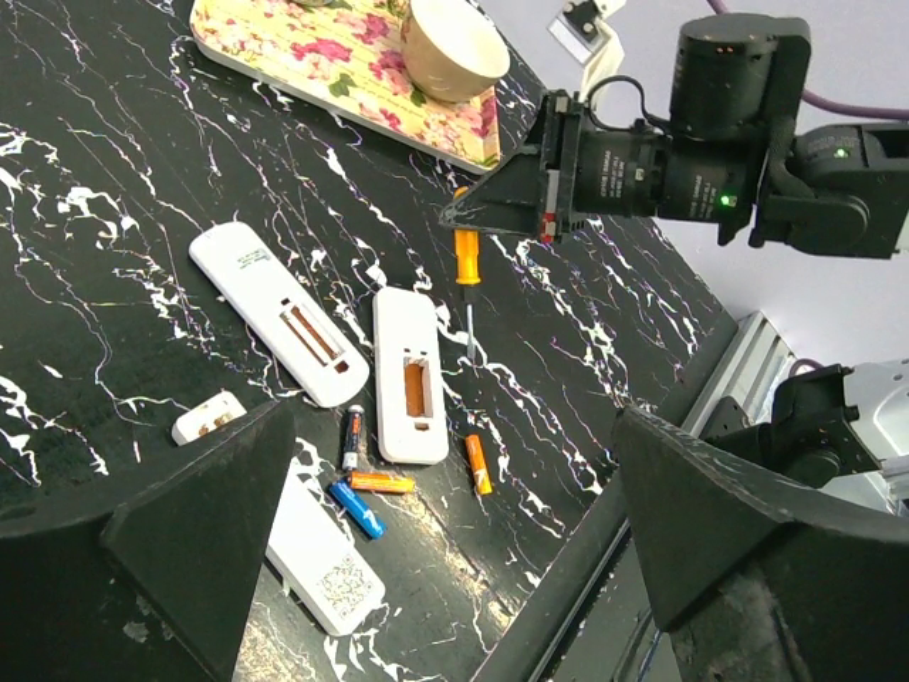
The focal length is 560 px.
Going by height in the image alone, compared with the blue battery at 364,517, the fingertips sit higher.
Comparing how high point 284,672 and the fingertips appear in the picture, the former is lower.
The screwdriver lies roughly 29.4 cm from the fingertips.
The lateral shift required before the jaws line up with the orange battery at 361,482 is 5.8 cm to the left.
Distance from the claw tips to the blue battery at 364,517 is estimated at 21.5 cm.
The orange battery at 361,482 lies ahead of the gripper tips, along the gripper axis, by 7.8 cm.
